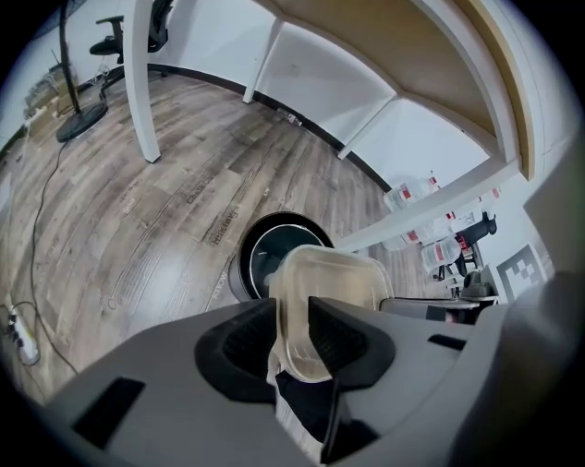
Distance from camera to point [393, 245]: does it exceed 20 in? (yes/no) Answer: yes
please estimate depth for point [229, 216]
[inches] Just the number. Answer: 20.0
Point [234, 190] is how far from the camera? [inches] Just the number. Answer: 21.8
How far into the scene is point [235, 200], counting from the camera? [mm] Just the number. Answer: 541
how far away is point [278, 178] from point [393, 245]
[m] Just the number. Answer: 0.902
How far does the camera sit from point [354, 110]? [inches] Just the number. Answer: 34.1
